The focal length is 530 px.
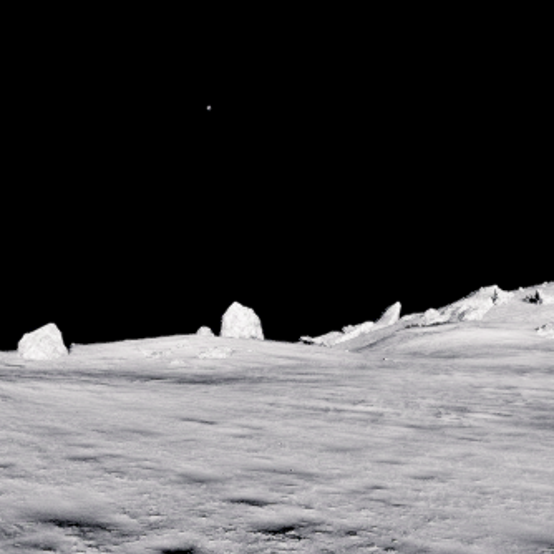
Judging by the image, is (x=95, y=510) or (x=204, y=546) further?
(x=95, y=510)

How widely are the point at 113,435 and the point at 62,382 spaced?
923 cm

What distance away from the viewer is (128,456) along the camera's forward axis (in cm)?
880

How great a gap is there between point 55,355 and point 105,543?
1255 inches

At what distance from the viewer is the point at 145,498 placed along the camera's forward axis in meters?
6.58

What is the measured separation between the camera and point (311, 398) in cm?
1881

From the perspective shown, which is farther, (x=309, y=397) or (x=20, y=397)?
(x=309, y=397)

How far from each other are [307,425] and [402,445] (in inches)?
104

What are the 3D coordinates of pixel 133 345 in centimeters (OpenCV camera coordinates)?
(-1063, 530, 3749)

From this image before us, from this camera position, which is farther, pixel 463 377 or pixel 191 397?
pixel 463 377

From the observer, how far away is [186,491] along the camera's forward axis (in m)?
7.05

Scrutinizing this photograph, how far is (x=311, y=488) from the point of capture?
784 centimetres

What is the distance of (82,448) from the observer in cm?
912

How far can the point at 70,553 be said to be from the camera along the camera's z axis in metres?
4.66

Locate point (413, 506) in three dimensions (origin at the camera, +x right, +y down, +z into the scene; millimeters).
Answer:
(1890, 3291, 7377)

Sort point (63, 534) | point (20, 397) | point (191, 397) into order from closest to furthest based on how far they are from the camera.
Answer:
point (63, 534)
point (20, 397)
point (191, 397)

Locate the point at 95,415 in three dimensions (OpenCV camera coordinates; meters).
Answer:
(-4.70, 3.63, 12.75)

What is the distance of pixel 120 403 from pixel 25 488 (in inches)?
340

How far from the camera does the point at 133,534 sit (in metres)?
5.28

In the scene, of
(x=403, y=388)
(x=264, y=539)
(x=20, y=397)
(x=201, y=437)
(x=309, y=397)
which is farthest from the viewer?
(x=403, y=388)

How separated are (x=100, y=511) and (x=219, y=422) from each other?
7.41m

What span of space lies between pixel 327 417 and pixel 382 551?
987 centimetres

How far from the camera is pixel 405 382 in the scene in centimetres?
2663
